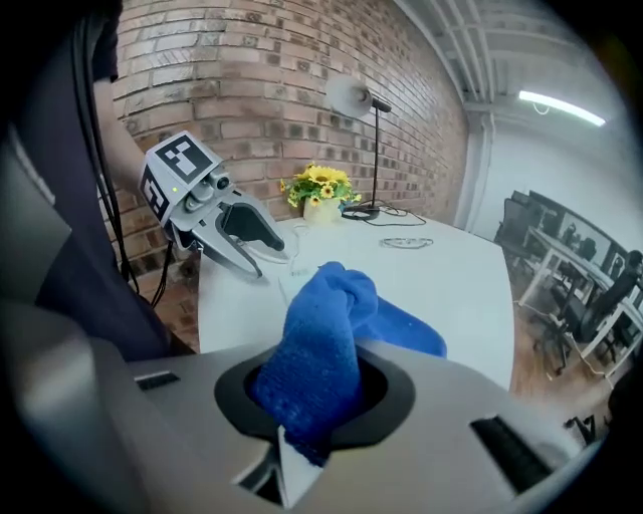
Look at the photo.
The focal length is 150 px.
Depth of the surface at (216,132) from the viewer? Answer: ~277 millimetres
Depth of the surface at (200,247) from the viewer? Answer: ~154 millimetres
Depth of the surface at (381,277) from the viewer? Answer: ~233 millimetres
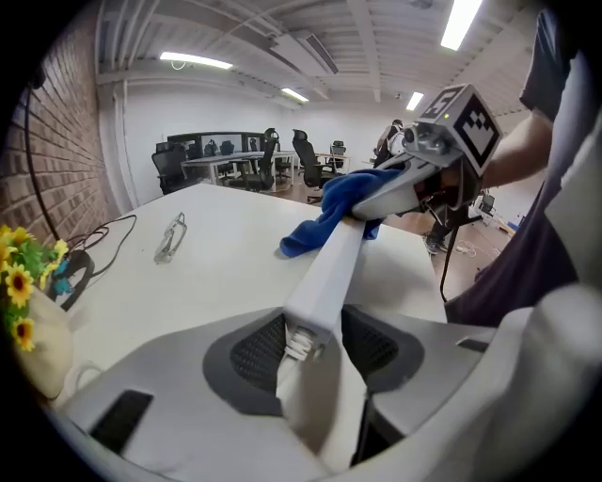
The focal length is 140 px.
Depth of the surface at (376,110) from the viewer? Answer: ~3306 millimetres
Depth of the surface at (267,300) from the viewer? Answer: ~135 millimetres
Depth of the white power strip near (329,273) from the viewer? Answer: ~100 millimetres
